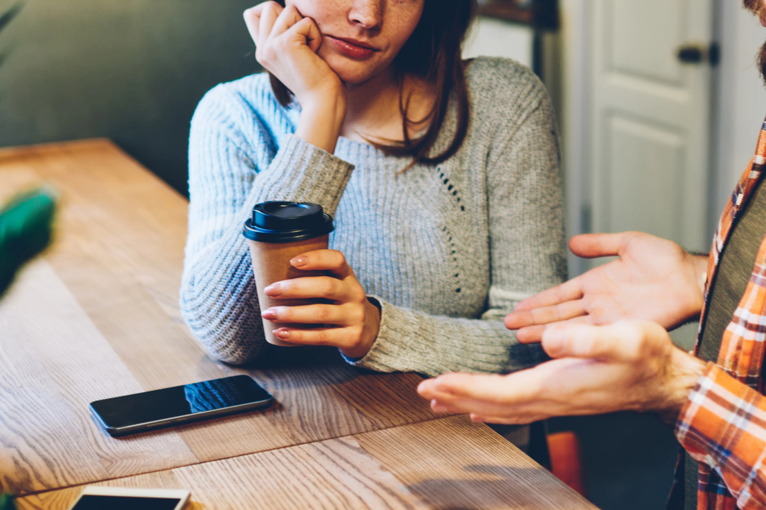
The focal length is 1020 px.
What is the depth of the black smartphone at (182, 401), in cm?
119.4
